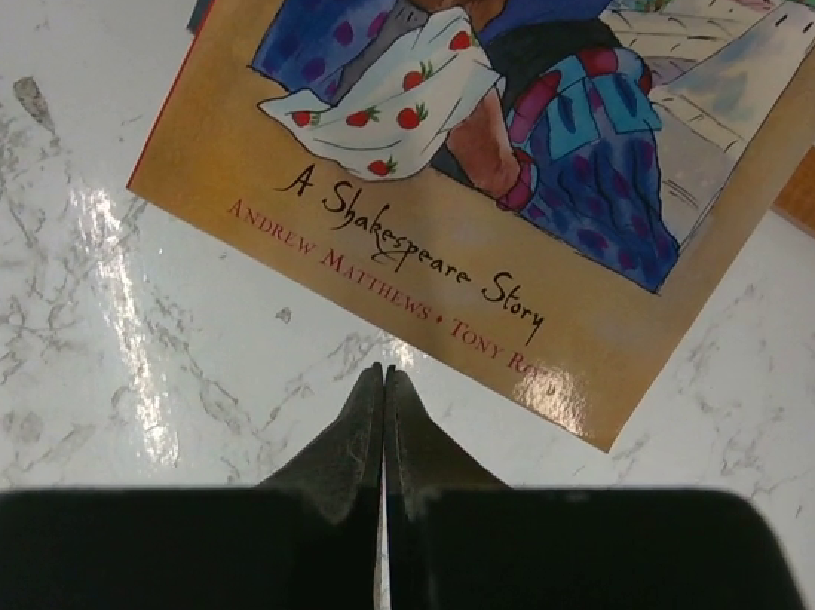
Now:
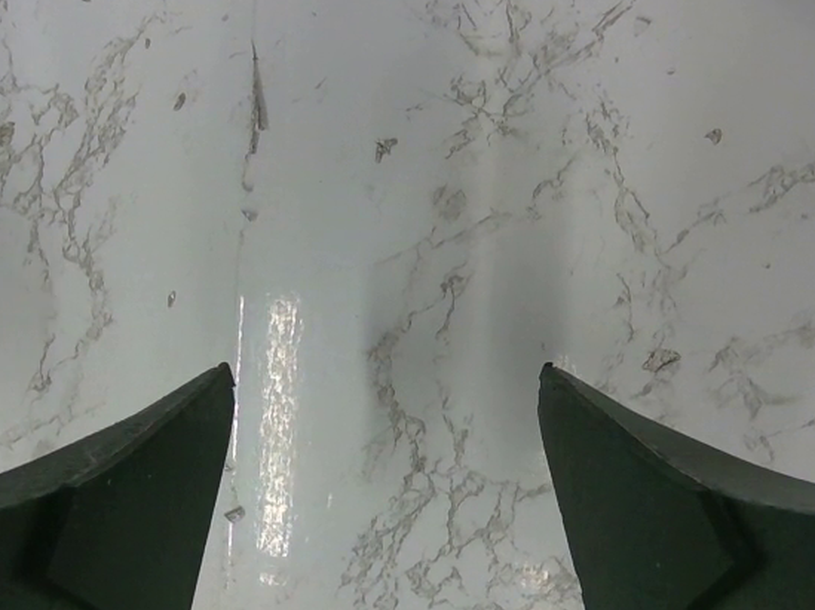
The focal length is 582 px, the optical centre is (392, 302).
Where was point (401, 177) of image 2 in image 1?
out of view
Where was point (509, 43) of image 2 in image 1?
[29, 249]
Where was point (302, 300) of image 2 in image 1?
out of view
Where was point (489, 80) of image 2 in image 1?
[19, 295]
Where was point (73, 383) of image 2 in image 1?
out of view
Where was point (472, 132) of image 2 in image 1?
[21, 353]
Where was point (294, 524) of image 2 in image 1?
out of view
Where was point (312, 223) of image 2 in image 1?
out of view
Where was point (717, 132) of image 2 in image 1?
[286, 311]
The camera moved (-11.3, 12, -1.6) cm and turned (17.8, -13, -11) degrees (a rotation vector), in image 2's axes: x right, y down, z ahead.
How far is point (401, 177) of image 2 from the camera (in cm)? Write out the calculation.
In image 1: out of view, so can't triangulate
Estimated depth ≈ 21.9 cm
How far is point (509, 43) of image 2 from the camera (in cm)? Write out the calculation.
In image 1: (29, 249)
Lens distortion: small
Corrected for the turn = (29, 249) rotated by (-17.8, 13, 11) degrees = (189, 377)
Shift in y = 377 - 43 = 334 px
Pixels from centre = 377 - 302 = 75 px
Depth = (focal length · move down - pixels from centre · move ahead) / shift = (582 · 12 - 75 · (-1.6)) / 334 = (6984 - (-120)) / 334 = 7104 / 334 = 21.3 cm
